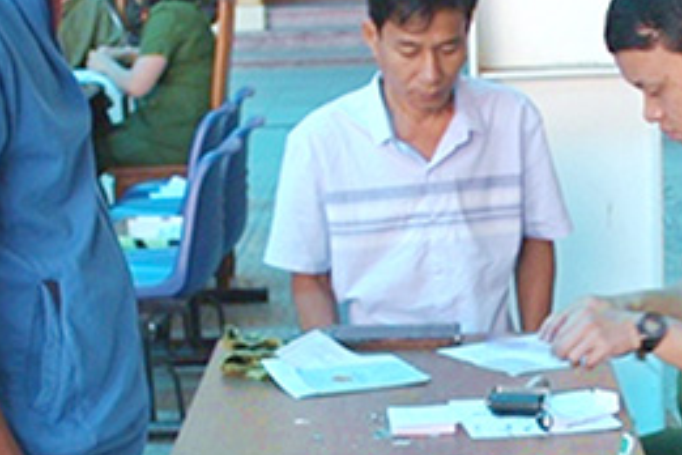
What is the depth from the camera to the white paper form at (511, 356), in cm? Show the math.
Edge pixels: (439, 350), (569, 366)
Actual span across the line of sight ≈ 22.3 cm
Apparent span = √((569 − 439)² + (366 − 350)²) = 131 px
Focal length ≈ 1940 px
Distance from the camera = focal length × actual span ÷ apparent span = 1940 × 22.3 ÷ 131 = 330.2 cm
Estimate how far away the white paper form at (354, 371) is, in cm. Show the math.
Edge pixels: (267, 376), (407, 361)
Actual span across the line of sight ≈ 22.9 cm
Apparent span = √((407 − 267)² + (376 − 361)²) = 141 px
Distance from the camera = focal length × actual span ÷ apparent span = 1940 × 22.9 ÷ 141 = 315.1 cm
